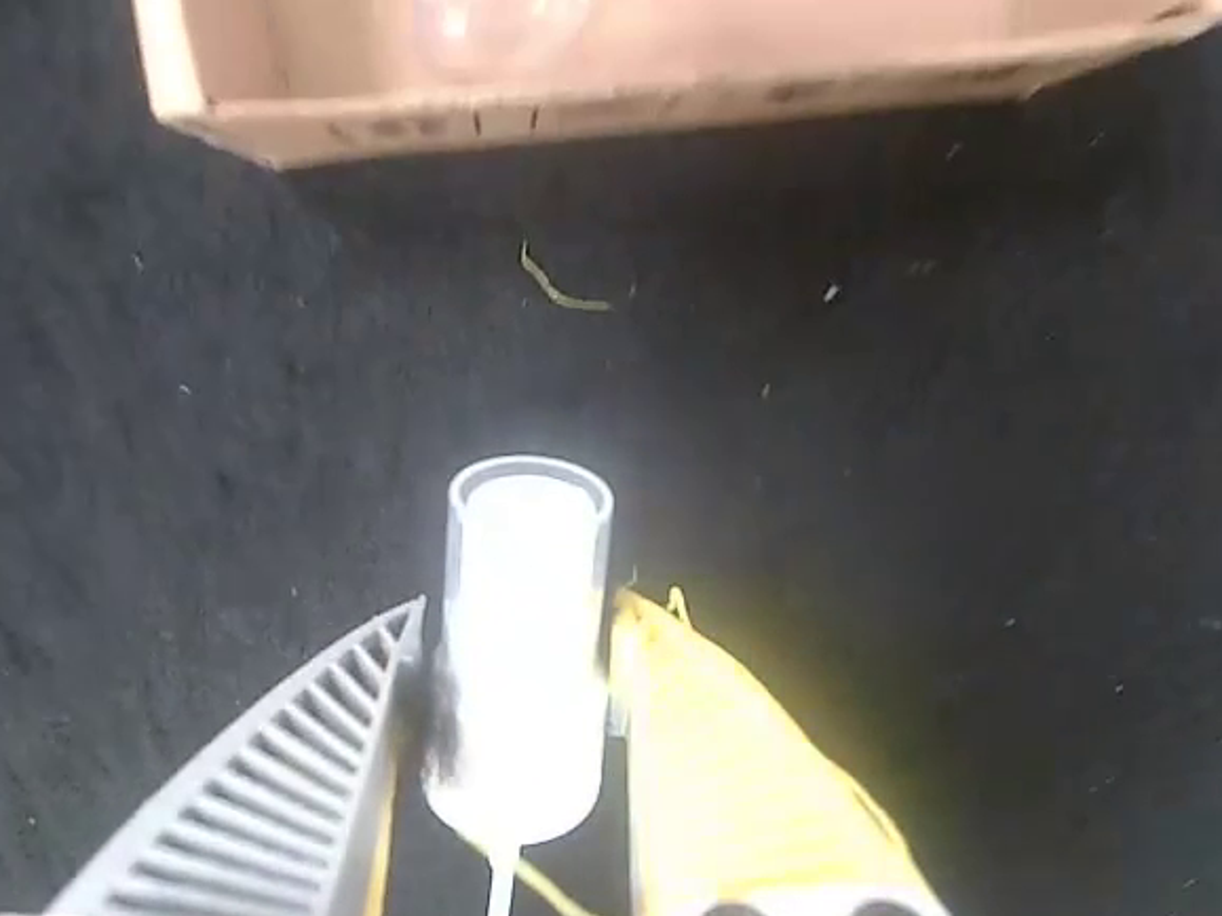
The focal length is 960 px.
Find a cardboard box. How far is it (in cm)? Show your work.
Pixel: (604, 96)
Opposite edges: (146, 84), (1045, 84)
Span in pixels = 1045 - 146 = 899 px
Actual span ≈ 16.4 cm
Depth = focal length × actual span / span in pixels = 960 × 16.4 / 899 = 17.5 cm
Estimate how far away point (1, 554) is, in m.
0.210
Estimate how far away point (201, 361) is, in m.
0.204
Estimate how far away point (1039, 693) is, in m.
0.221
